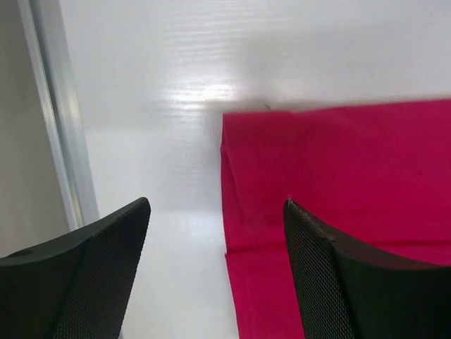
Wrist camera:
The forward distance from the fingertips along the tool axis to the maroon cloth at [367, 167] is 5 cm.
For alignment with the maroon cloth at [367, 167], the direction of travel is right.
